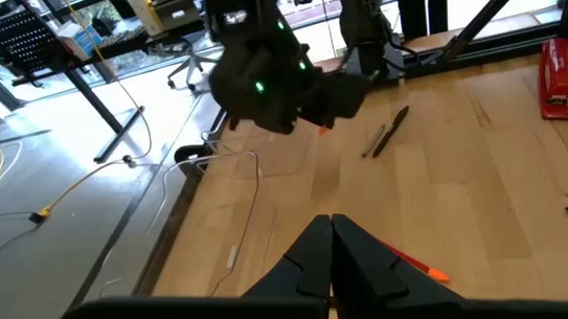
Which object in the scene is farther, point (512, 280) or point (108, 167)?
point (108, 167)

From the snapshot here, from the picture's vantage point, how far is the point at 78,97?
426.2 cm

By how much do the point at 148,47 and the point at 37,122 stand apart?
9.680 feet

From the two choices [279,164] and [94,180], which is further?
[94,180]

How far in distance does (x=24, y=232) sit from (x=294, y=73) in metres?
2.885

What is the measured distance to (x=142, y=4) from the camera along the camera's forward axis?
6.457 ft

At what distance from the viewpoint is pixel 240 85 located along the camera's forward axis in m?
0.353

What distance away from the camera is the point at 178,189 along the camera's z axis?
674 mm

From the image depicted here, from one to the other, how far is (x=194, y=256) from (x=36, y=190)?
120.71 inches

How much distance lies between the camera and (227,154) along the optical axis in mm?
739

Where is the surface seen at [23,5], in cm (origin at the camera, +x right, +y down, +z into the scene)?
(-145.6, -85.8, 199.4)

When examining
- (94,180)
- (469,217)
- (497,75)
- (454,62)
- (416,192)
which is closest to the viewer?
(469,217)

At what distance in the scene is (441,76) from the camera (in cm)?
68.3

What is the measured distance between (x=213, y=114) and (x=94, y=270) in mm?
1445

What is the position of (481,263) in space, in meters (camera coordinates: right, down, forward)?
(0.236, 0.124, 0.385)

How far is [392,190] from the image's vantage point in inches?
20.16

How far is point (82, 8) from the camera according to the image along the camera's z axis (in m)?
3.606

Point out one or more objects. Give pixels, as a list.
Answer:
- orange-tipped stick (414, 263)
